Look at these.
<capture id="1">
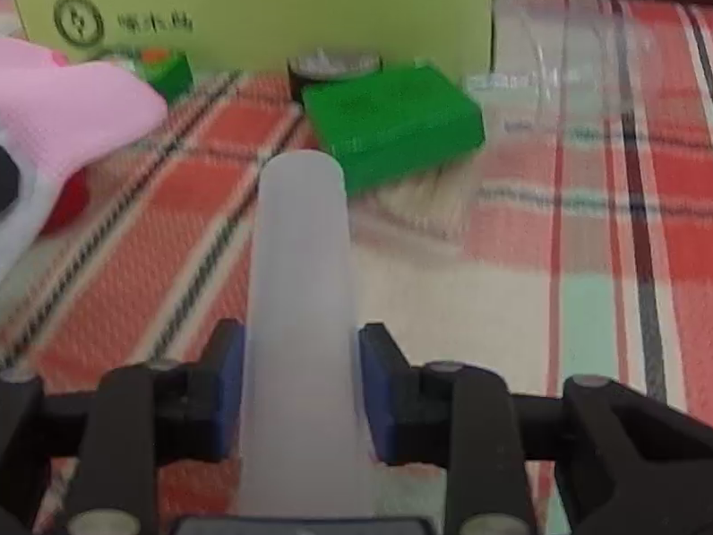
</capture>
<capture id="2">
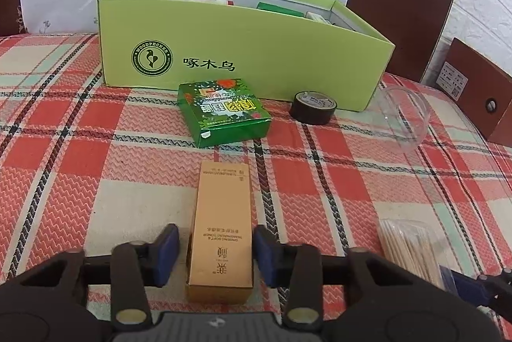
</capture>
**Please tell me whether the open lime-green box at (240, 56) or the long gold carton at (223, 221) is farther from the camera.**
The open lime-green box is the more distant one.

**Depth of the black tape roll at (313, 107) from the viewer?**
About 0.252 metres.

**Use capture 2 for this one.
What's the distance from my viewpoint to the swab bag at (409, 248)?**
That's 0.163 metres.

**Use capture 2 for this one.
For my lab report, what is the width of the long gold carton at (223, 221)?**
It measures about 0.030 metres.

